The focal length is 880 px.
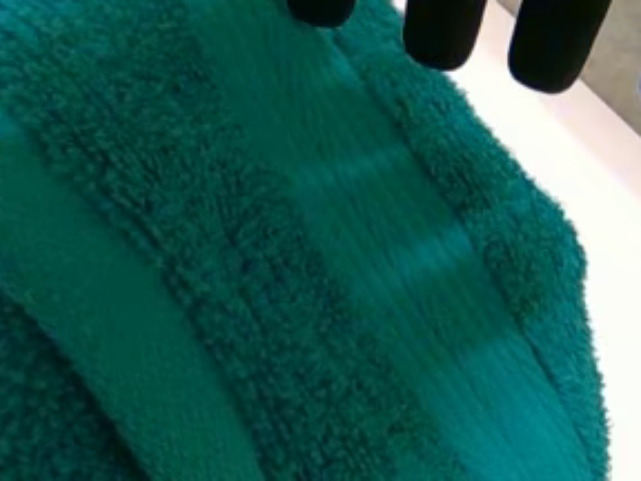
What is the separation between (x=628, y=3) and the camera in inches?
27.68

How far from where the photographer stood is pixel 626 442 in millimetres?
283

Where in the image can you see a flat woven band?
(170, 415)

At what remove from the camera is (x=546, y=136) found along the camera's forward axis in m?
0.51

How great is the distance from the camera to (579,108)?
0.64 m

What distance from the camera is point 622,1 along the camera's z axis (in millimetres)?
706
